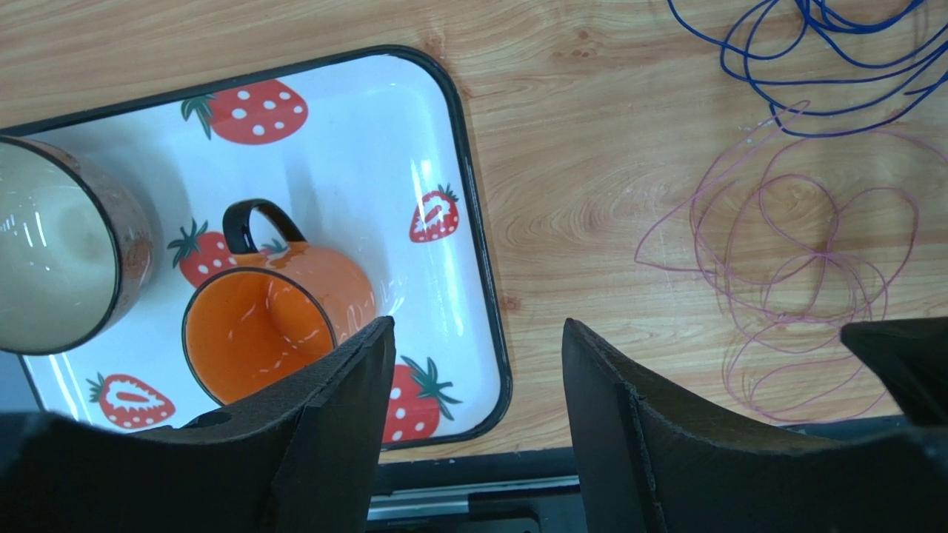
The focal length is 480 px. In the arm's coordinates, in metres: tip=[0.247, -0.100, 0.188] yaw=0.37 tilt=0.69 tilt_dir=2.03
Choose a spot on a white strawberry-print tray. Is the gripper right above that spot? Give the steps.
White strawberry-print tray: pixel (445, 133)
Spot straight below the gripper: (498, 249)
Gap right in the picture ~ -0.035 m
Gap up in the picture ~ 0.075 m
Picture right, in the arm's axes = (cos(yaw), sin(yaw)) = (cos(0.37), sin(0.37)) = (0.932, 0.362)
Picture up, in the arm's axes = (-sin(yaw), cos(yaw)) = (-0.362, 0.932)
Move = gap right * picture right + gap up * picture up = -0.035 * (0.932, 0.362) + 0.075 * (-0.362, 0.932) = (-0.060, 0.057) m
Target = tip + move = (0.247, -0.100) + (-0.060, 0.057) = (0.187, -0.043) m
Length of the move = sqrt((-0.060)**2 + 0.057**2) = 0.083 m
Lined up (within 0.02 m)? 0.083 >= 0.02, so no
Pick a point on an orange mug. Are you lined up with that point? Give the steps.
Orange mug: pixel (267, 322)
Spot straight below the gripper: (498, 249)
Gap right in the picture ~ -0.157 m
Gap up in the picture ~ -0.052 m
Picture right, in the arm's axes = (cos(yaw), sin(yaw)) = (cos(0.37), sin(0.37)) = (0.932, 0.362)
Picture up, in the arm's axes = (-sin(yaw), cos(yaw)) = (-0.362, 0.932)
Move = gap right * picture right + gap up * picture up = -0.157 * (0.932, 0.362) + (-0.052) * (-0.362, 0.932) = (-0.128, -0.105) m
Target = tip + move = (0.247, -0.100) + (-0.128, -0.105) = (0.119, -0.205) m
Length of the move = sqrt((-0.128)**2 + (-0.105)**2) = 0.166 m
Lined up (within 0.02 m)? 0.166 >= 0.02, so no
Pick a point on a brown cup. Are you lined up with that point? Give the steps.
Brown cup: pixel (55, 266)
Spot straight below the gripper: (498, 249)
Gap right in the picture ~ -0.303 m
Gap up in the picture ~ -0.015 m
Picture right, in the arm's axes = (cos(yaw), sin(yaw)) = (cos(0.37), sin(0.37)) = (0.932, 0.362)
Picture up, in the arm's axes = (-sin(yaw), cos(yaw)) = (-0.362, 0.932)
Move = gap right * picture right + gap up * picture up = -0.303 * (0.932, 0.362) + (-0.015) * (-0.362, 0.932) = (-0.277, -0.124) m
Target = tip + move = (0.247, -0.100) + (-0.277, -0.124) = (-0.030, -0.224) m
Length of the move = sqrt((-0.277)**2 + (-0.124)**2) = 0.303 m
Lined up (within 0.02 m)? 0.303 >= 0.02, so no
